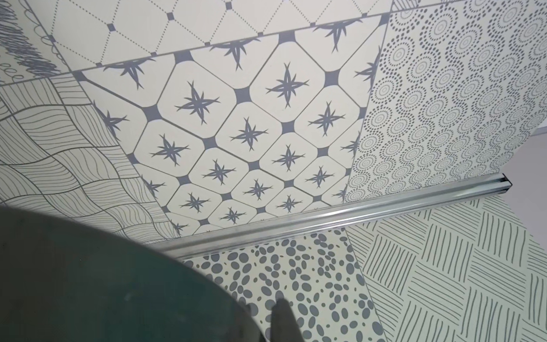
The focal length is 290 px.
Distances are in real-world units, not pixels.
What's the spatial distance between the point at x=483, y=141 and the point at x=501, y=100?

About 9.6 centimetres

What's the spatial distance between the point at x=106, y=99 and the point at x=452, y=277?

About 61.8 centimetres

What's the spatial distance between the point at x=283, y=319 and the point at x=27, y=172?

About 44.2 centimetres

